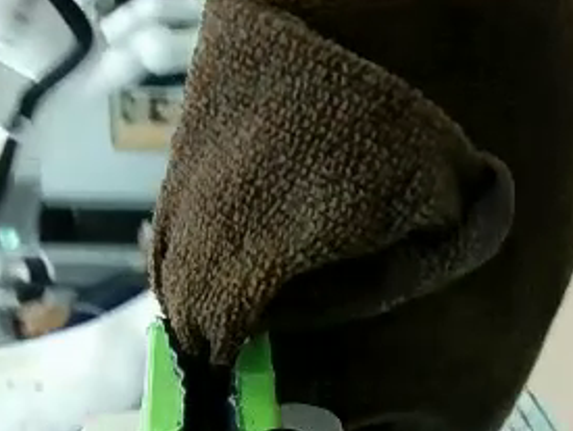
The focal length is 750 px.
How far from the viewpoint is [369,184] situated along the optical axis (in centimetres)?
11.1

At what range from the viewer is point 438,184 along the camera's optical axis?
0.370ft

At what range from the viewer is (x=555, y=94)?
0.130 m

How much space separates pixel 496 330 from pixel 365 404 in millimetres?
30

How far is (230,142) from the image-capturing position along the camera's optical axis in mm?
118

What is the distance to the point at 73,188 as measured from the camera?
5.748 m

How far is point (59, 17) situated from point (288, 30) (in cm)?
64.6

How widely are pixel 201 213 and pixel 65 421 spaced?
0.694 m

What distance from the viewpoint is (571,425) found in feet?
1.502

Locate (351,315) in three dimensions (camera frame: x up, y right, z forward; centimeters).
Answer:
(-1.7, 1.1, 12.7)

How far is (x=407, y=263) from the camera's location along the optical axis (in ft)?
0.403

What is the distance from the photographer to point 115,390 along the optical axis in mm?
753

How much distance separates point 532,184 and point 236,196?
57 mm

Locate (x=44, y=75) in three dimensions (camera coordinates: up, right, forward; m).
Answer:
(0.142, -0.246, 0.737)

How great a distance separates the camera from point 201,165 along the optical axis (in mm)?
123

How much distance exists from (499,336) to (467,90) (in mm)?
53

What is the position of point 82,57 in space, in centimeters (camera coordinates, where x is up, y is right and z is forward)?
(15.9, -20.4, 73.0)
